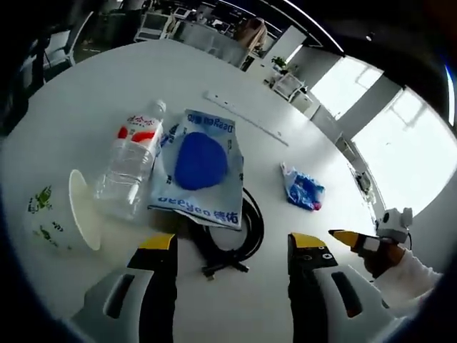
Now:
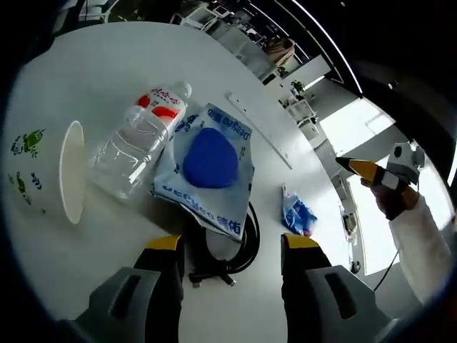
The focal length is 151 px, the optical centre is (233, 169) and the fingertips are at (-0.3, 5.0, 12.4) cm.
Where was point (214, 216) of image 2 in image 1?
[210, 213]
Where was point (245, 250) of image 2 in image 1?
[252, 234]
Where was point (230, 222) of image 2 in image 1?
[228, 214]
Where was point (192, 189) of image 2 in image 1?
[186, 193]
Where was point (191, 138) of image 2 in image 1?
[177, 147]
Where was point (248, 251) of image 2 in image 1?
[254, 235]
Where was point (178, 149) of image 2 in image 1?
[168, 161]
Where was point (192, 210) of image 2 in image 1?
[187, 212]
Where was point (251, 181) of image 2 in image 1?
[242, 171]
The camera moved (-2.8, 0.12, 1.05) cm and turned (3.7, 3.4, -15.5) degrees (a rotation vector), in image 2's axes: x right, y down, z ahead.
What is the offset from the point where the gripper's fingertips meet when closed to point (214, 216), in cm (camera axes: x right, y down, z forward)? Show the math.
Match in image 1: (210, 213)
Lens distortion: small
Without the rotation = (210, 213) rotated by (-3.7, -3.4, 15.5) degrees = (188, 215)
Shift in x = 188 - 214 = -26 px
Pixels from centre = 188 - 233 = -45 px
Depth = (focal length * move right - pixels from centre * move ahead) / shift = (151 * (-2.8) - (-45) * 1.05) / (-26) = (-422.8 - (-47.25)) / (-26) = -375.55 / (-26) = 14.4 cm
Right of the camera: about -1.9 cm
Down from the camera: about 4.7 cm
From the fingertips = (right, down, depth) - fingertips = (-1.9, 4.7, 14.4) - (-0.3, 5.0, 12.4) = (-1.6, -0.3, 2.0) cm
Would the fingertips close on that exact spot? no
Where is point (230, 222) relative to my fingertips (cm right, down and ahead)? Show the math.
Match in image 1: (228, 214)
Lens distortion: small
Without the rotation = (228, 214) rotated by (-3.7, -3.4, 15.5) degrees = (205, 221)
Shift in x = 205 - 230 = -25 px
Pixels from centre = 205 - 233 = -28 px
Depth = (focal length * move right - pixels from centre * move ahead) / shift = (151 * (-2.8) - (-28) * 1.05) / (-25) = (-422.8 - (-29.4)) / (-25) = -393.4 / (-25) = 15.7 cm
Right of the camera: about -0.2 cm
Down from the camera: about 5.7 cm
From the fingertips = (right, down, depth) - fingertips = (-0.2, 5.7, 15.7) - (-0.3, 5.0, 12.4) = (0.1, 0.7, 3.3) cm
Would the fingertips close on that exact spot? no
